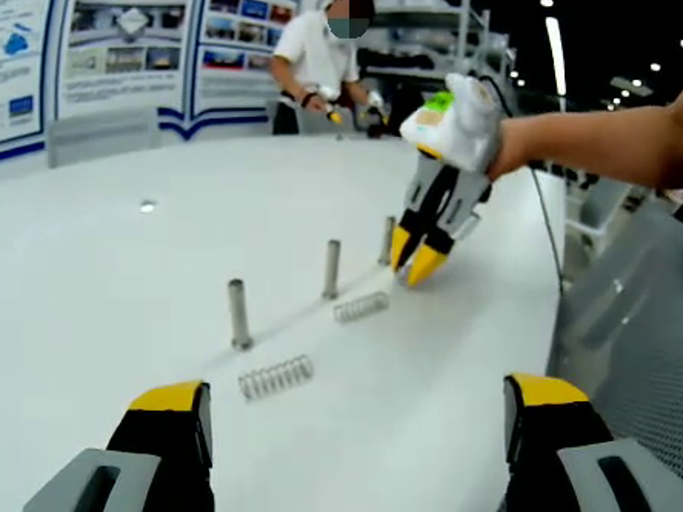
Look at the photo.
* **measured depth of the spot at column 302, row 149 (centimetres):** 108
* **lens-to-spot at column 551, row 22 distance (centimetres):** 294
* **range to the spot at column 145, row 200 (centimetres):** 50
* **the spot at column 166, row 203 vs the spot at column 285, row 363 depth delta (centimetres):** 27
